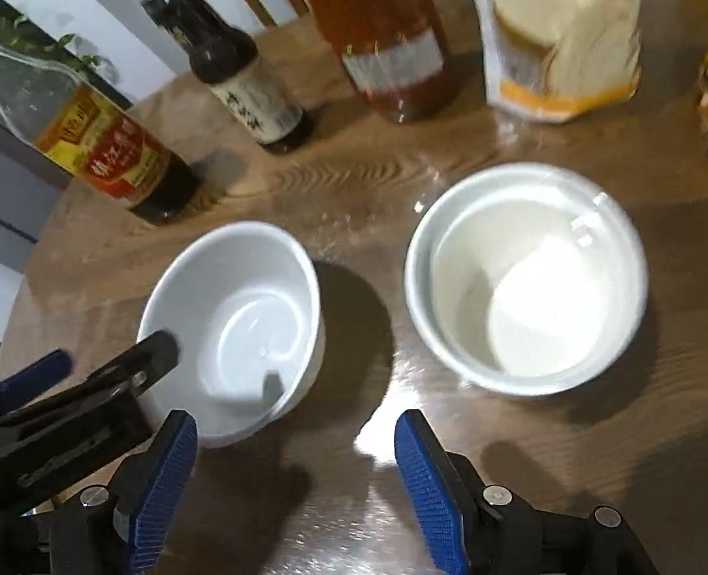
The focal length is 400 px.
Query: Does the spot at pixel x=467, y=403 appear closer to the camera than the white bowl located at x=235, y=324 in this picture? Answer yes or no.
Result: Yes
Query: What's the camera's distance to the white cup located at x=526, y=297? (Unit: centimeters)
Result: About 17.8 cm
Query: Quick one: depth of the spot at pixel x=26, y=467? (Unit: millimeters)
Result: About 80 mm
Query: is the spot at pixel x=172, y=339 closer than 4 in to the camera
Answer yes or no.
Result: No
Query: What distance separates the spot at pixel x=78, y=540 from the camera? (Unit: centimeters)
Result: About 5.1 cm
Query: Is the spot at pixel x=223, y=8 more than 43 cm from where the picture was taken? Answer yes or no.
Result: Yes
